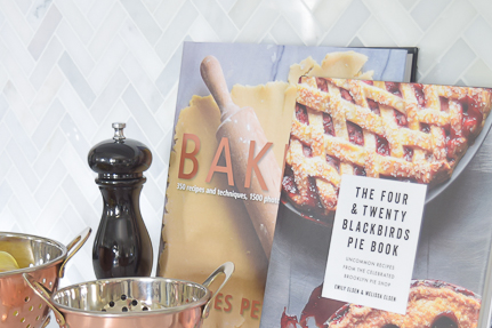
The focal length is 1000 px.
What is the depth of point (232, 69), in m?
0.87
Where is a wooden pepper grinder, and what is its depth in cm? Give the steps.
Pixel: (121, 207)
Opposite edges: (119, 124), (123, 276)
Span in pixels = √((123 − 119)² + (276 − 124)²) = 152 px
Actual span ≈ 13.3 cm
Depth = focal length × actual span ÷ span in pixels = 1000 × 13.3 ÷ 152 = 87.5 cm
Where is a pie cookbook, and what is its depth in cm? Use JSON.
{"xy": [388, 237], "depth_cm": 76.1}
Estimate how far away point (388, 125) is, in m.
0.77
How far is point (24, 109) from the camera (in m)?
1.06
